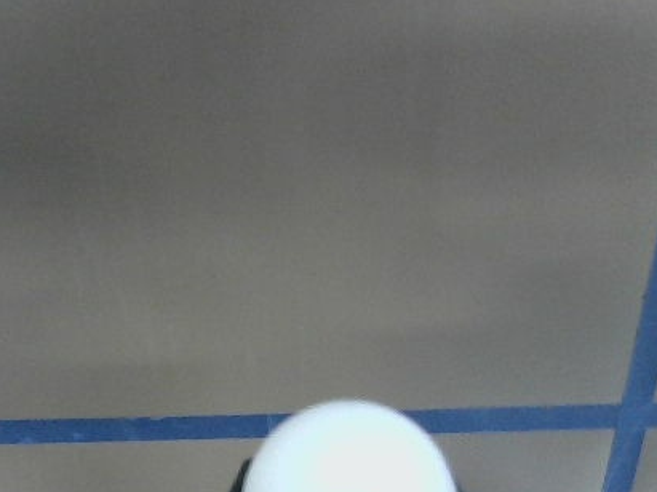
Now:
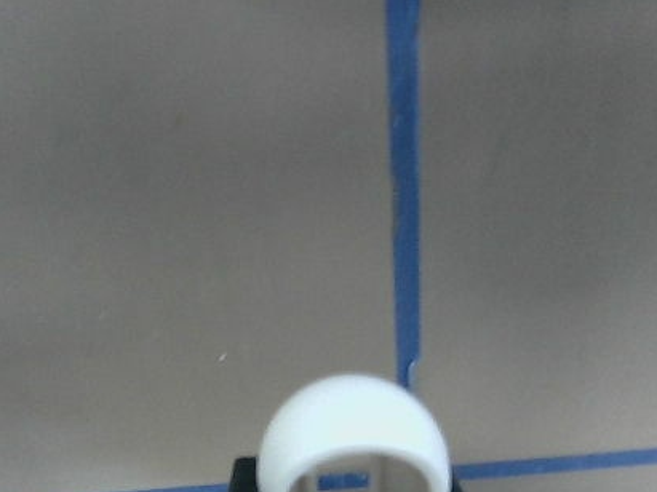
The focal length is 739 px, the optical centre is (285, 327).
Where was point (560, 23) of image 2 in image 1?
out of view
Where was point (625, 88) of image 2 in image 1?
out of view
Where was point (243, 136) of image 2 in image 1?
out of view
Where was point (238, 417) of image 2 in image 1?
out of view
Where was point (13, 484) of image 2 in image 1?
out of view
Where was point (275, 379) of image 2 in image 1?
out of view
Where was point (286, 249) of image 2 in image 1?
out of view
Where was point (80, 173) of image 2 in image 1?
out of view
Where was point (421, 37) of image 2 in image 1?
out of view
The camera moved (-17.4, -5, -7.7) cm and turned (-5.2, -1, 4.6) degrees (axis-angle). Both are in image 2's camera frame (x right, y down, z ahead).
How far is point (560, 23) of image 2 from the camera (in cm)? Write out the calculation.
Same point in image 1: out of view, so can't triangulate
Estimated depth ~ 22.7 cm
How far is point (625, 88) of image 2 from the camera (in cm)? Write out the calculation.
Same point in image 1: out of view, so can't triangulate
Estimated depth ~ 23.7 cm
